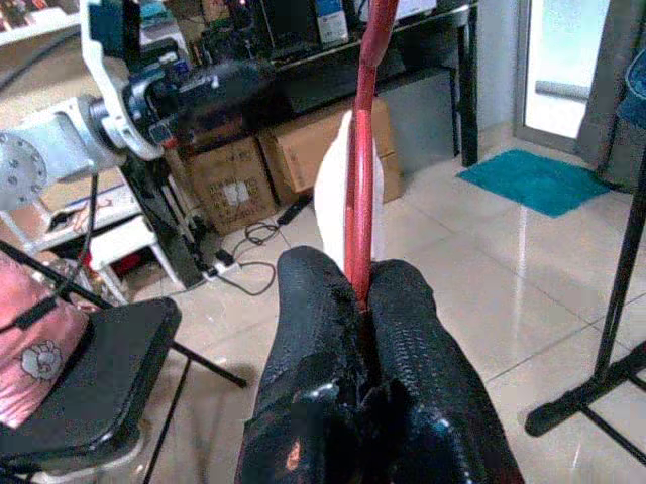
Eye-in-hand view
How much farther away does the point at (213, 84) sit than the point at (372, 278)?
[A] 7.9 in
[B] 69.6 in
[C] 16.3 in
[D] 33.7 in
A

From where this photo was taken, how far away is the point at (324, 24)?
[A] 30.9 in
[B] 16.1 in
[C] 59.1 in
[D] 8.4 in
C

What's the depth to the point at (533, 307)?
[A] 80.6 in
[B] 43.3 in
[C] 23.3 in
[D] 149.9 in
B

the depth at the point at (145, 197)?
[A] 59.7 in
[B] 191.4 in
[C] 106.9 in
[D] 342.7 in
A

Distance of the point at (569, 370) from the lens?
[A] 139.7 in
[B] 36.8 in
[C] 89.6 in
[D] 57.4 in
B

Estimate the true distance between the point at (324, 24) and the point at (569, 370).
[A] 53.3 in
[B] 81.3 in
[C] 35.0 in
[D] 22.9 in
A

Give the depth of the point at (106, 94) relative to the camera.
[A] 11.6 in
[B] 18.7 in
A

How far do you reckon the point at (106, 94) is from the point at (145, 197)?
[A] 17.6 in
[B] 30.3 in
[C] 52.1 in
C

